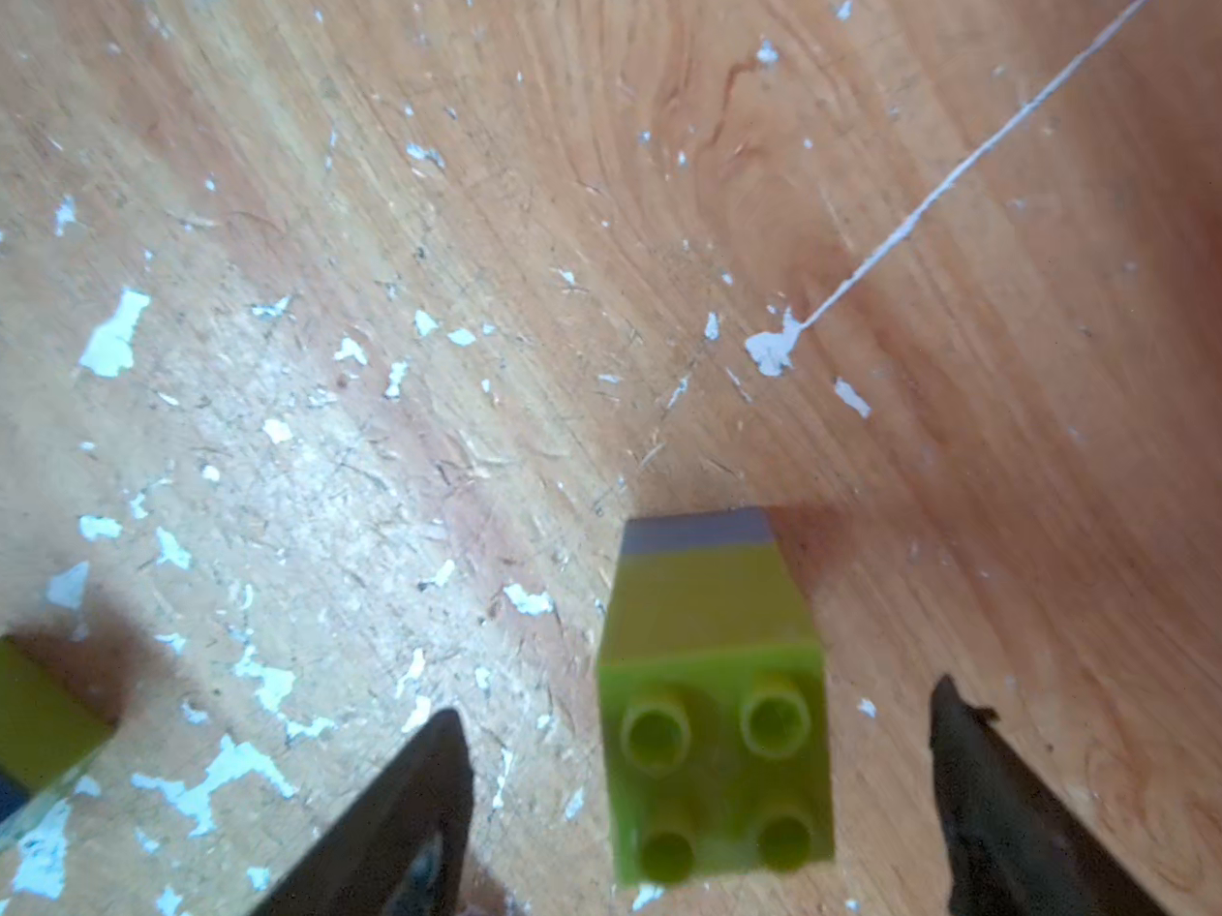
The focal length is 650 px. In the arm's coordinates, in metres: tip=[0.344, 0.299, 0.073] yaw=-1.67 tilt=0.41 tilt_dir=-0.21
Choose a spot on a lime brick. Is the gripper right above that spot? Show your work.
Lime brick: at (712, 609)
Spot straight below the gripper: (704, 743)
Offset right in the picture ≈ 0.001 m
Offset up in the picture ≈ 0.016 m
Picture right, in the arm's axes = (cos(yaw), sin(yaw)) = (cos(-1.67), sin(-1.67)) = (-0.099, -0.995)
Picture up, in the arm's axes = (-sin(yaw), cos(yaw)) = (0.995, -0.099)
Move = offset right × picture right + offset up × picture up = 0.001 × (-0.099, -0.995) + 0.016 × (0.995, -0.099) = (0.016, -0.003) m
New position = tip + move = (0.344, 0.299) + (0.016, -0.003) = (0.360, 0.296) m
Length of the move = √(0.016² + (-0.003)²) = 0.016 m
Lined up (within 0.02 m)? 0.016 < 0.02, so yes
